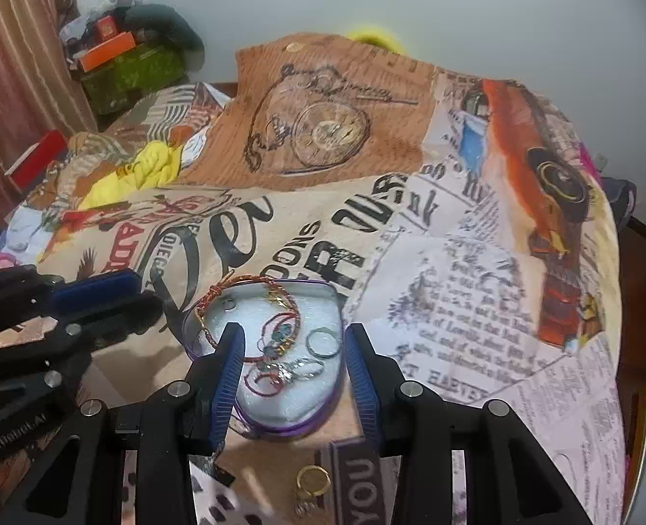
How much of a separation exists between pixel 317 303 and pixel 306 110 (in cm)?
38.3

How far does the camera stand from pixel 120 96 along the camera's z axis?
1.056 meters

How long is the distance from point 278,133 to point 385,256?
32.4 centimetres

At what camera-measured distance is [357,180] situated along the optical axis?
0.335 metres

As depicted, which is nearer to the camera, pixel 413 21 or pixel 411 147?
pixel 411 147

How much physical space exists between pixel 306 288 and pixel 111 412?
0.466 feet

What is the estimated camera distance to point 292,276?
0.223 metres

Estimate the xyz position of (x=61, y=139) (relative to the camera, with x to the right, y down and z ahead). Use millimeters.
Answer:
(-974, -471, 738)

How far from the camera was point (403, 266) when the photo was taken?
0.748 feet

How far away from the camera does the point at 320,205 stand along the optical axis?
280 mm

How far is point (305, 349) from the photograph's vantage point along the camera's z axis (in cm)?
17.1

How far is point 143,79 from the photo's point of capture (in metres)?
1.070

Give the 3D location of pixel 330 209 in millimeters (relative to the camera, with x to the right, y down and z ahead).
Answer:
(6, -46, 262)

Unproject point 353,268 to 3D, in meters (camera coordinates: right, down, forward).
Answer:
(0.023, 0.004, 0.229)

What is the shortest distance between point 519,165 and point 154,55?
1.590 metres

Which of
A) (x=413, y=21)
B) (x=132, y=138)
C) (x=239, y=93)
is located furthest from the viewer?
(x=413, y=21)

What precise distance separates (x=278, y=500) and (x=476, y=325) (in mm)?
175

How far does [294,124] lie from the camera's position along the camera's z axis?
1.483ft

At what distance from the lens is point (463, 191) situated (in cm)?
30.6

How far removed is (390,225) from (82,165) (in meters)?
0.853

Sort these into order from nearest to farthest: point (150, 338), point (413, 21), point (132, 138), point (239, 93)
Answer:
point (150, 338)
point (239, 93)
point (132, 138)
point (413, 21)

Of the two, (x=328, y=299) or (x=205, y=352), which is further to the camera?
(x=328, y=299)
